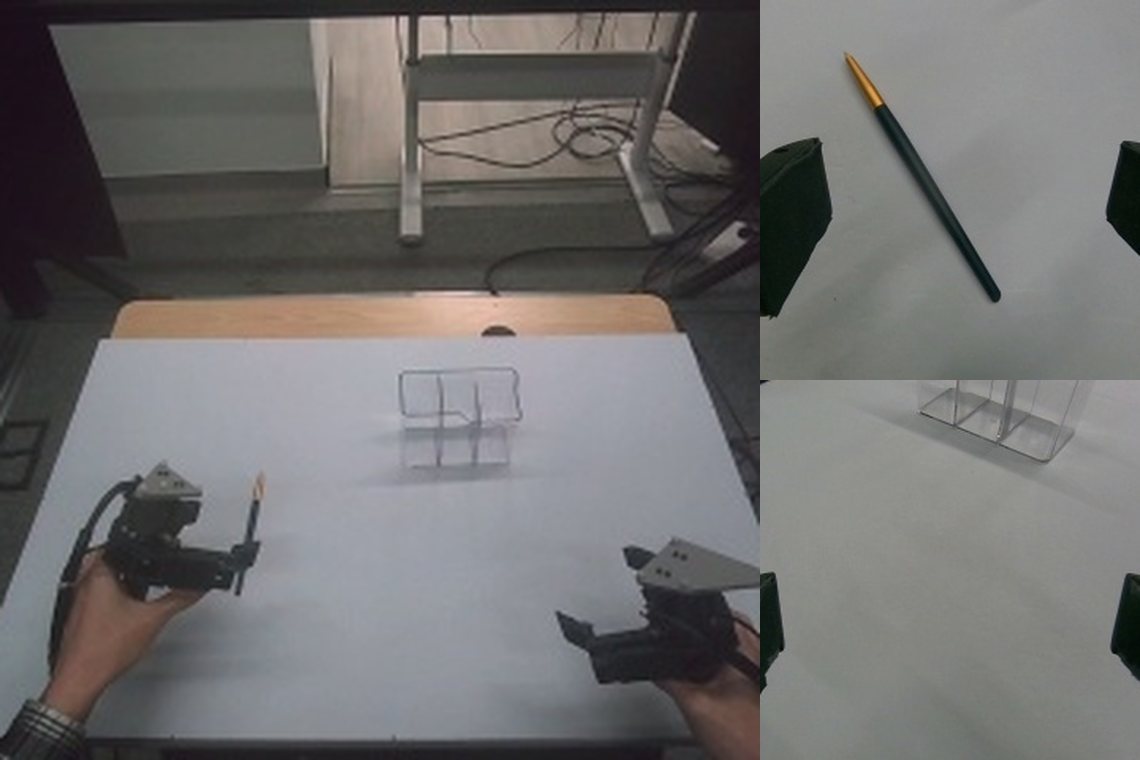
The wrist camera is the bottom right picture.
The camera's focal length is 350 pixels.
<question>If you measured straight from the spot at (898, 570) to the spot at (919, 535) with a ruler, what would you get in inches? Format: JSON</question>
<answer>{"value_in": 1.2}</answer>
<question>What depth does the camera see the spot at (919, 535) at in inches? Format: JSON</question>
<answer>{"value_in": 8.7}</answer>
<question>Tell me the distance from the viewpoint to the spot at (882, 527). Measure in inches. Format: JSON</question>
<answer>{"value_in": 8.8}</answer>
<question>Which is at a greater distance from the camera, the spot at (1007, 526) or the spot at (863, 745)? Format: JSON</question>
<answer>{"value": "spot at (1007, 526)"}</answer>
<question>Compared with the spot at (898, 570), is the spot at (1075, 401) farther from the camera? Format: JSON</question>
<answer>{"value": true}</answer>
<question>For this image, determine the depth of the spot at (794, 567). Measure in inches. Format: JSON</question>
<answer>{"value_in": 7.9}</answer>
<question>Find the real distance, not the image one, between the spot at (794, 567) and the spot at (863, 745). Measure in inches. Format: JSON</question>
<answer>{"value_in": 4.4}</answer>
